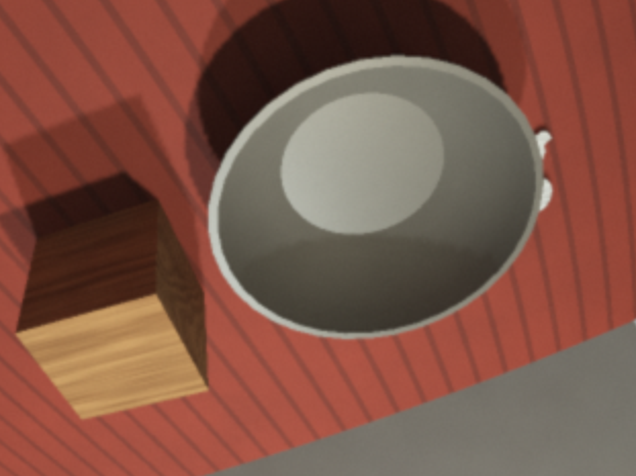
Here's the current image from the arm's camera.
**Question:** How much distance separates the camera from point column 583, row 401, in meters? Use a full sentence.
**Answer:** Point column 583, row 401 is at a depth of 0.708 meters.

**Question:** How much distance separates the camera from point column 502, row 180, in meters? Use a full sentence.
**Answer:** Point column 502, row 180 is at a depth of 0.256 meters.

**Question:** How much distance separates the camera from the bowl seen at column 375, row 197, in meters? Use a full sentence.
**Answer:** The bowl seen at column 375, row 197 is at a depth of 0.273 meters.

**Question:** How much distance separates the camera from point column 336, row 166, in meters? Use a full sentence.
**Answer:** Point column 336, row 166 is at a depth of 0.261 meters.

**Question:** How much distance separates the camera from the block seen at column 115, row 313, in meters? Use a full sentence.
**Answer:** The block seen at column 115, row 313 is at a depth of 0.224 meters.

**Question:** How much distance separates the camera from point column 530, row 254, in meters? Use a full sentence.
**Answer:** Point column 530, row 254 is at a depth of 0.311 meters.

